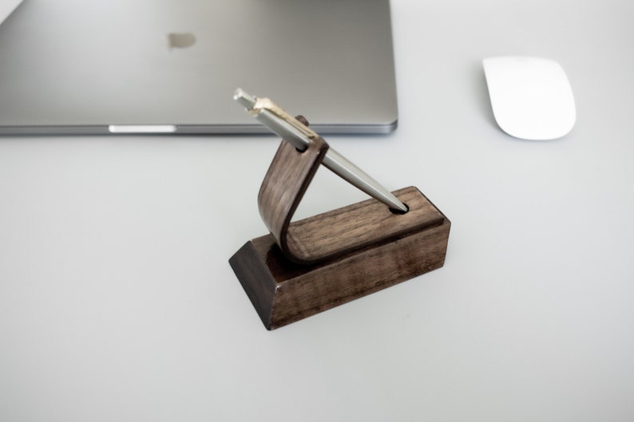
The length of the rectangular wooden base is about 4.9 in.
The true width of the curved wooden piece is 1.0 in.
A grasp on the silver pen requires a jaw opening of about 0.4 in.
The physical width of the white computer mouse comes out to 2.5 in.
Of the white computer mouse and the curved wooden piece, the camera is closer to the curved wooden piece.
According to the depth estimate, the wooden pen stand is 22.6 in from the camera.
